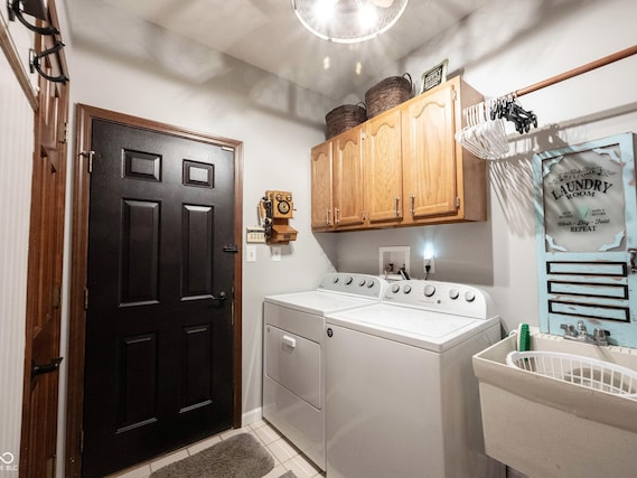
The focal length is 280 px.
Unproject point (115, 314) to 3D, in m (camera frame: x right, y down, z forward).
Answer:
(-1.20, 0.45, 1.76)

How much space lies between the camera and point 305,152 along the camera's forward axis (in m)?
2.61

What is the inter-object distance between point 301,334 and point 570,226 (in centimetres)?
159

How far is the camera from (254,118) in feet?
7.71

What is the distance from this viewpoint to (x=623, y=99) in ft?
3.96

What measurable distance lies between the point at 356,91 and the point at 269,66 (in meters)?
0.82

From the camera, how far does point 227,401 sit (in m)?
2.11

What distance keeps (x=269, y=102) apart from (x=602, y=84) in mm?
2148

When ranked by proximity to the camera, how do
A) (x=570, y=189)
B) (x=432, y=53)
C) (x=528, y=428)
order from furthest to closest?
(x=432, y=53) → (x=570, y=189) → (x=528, y=428)

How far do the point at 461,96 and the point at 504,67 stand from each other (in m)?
0.40

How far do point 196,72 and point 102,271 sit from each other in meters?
1.50

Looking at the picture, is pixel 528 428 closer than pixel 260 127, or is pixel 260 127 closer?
pixel 528 428

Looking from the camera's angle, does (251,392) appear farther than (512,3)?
Yes

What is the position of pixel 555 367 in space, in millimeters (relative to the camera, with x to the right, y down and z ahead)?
(1113, 602, 1269)

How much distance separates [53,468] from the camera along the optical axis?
1.48 m

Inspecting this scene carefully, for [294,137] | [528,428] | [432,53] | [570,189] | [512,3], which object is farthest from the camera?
[294,137]

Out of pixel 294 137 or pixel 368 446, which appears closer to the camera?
pixel 368 446

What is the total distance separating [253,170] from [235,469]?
2.01 meters

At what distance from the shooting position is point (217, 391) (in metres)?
2.07

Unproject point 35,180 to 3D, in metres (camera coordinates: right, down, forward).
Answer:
(-0.89, -0.18, 0.95)

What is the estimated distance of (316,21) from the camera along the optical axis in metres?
1.31

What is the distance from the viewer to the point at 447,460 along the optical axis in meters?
1.10

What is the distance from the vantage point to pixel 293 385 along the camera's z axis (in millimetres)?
1878
